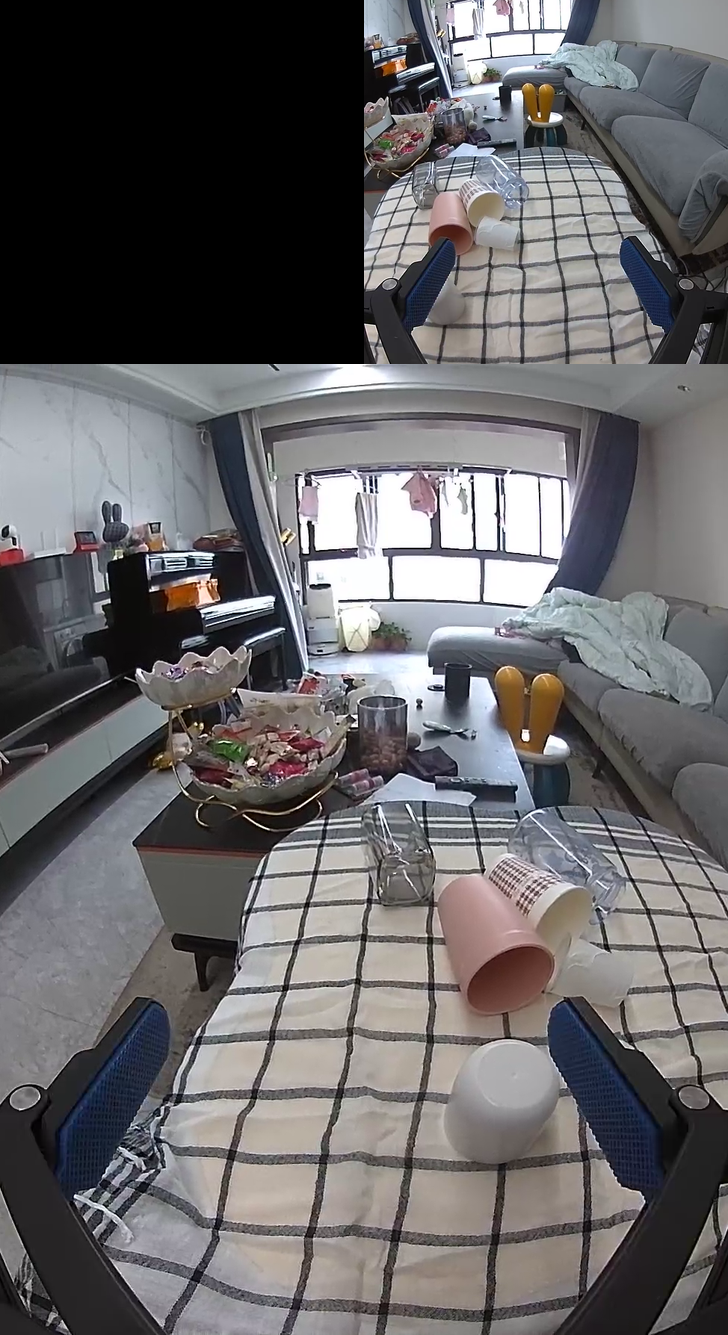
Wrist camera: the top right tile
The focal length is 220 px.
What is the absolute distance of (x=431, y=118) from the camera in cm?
91.6

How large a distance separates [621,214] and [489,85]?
4140 millimetres

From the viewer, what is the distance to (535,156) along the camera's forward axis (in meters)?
0.568

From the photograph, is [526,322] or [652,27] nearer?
[526,322]

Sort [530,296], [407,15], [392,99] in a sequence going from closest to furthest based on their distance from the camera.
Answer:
[530,296] < [392,99] < [407,15]

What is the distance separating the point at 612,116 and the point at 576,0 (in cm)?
256.5

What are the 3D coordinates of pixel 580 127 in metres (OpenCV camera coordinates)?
(0.317, -0.491, 1.905)

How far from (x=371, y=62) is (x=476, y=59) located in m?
2.909

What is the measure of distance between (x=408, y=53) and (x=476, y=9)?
1.695 metres

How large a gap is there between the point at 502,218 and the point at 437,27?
4391 mm

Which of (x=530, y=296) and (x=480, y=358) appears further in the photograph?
(x=530, y=296)

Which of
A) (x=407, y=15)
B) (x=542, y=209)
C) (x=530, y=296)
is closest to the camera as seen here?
(x=530, y=296)

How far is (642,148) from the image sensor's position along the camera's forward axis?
2.810 feet

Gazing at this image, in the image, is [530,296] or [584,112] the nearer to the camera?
[530,296]

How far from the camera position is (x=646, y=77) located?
1.592 metres

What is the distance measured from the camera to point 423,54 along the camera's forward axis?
8.341 ft

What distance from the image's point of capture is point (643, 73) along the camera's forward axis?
5.502 ft

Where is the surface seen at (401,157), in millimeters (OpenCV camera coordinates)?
(-469, -78, 588)

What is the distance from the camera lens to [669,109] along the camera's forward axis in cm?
133.6

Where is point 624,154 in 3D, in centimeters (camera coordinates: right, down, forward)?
(41.6, -14.0, 107.6)

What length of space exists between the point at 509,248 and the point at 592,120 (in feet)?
4.606

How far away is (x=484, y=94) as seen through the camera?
1536mm

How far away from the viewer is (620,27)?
7.771ft
